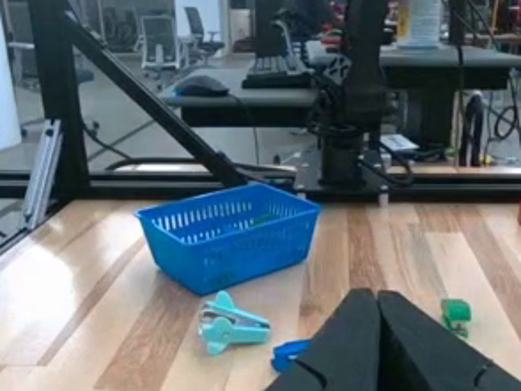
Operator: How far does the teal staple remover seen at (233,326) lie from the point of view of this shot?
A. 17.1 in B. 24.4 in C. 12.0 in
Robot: A.
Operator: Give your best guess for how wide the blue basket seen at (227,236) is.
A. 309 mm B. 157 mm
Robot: B.
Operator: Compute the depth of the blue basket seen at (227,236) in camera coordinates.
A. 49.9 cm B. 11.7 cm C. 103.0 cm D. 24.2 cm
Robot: A.
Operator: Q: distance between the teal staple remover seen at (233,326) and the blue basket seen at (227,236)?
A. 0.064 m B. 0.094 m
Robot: B.
